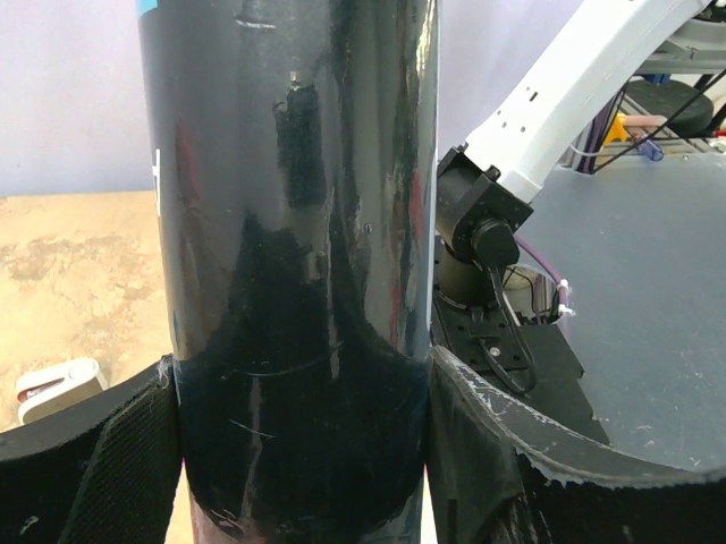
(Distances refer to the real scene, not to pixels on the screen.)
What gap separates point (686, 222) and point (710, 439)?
1.122ft

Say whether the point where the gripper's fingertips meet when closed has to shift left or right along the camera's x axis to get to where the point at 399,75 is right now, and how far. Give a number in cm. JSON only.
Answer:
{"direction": "right", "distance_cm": 2.0}

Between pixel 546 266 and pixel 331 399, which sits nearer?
pixel 331 399

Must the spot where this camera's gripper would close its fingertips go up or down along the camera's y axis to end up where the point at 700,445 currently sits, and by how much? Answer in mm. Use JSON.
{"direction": "down", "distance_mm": 110}

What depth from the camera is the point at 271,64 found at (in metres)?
0.081

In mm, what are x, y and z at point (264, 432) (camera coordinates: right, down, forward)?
(-20, 33, 100)

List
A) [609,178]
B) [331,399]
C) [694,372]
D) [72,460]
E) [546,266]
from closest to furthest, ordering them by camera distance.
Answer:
[72,460] < [331,399] < [694,372] < [546,266] < [609,178]

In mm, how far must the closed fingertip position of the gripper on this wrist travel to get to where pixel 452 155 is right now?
315

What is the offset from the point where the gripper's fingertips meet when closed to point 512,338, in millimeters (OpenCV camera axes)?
(151, 35, 308)

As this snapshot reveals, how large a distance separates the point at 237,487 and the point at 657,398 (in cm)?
42.5

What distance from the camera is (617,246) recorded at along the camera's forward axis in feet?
1.929

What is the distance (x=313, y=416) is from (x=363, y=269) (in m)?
0.032

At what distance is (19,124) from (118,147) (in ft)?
0.405

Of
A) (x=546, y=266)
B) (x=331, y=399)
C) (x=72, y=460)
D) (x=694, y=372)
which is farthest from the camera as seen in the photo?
(x=546, y=266)

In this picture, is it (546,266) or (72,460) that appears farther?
(546,266)

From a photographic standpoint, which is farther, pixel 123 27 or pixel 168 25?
pixel 123 27

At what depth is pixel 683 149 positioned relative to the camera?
31.37 inches

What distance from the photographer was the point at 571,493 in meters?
0.061

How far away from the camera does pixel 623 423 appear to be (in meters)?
0.399

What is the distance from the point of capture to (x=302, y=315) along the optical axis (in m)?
0.093

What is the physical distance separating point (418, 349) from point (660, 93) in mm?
1361

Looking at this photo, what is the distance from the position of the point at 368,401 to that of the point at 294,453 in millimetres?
19

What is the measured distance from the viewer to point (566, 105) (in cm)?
37.1

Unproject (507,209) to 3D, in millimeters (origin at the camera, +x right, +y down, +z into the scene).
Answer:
(117, -51, 401)

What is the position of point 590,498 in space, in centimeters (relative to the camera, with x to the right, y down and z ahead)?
(2.6, 2.6, 5.7)

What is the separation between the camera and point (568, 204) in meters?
0.656

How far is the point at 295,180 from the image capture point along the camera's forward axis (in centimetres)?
8.7
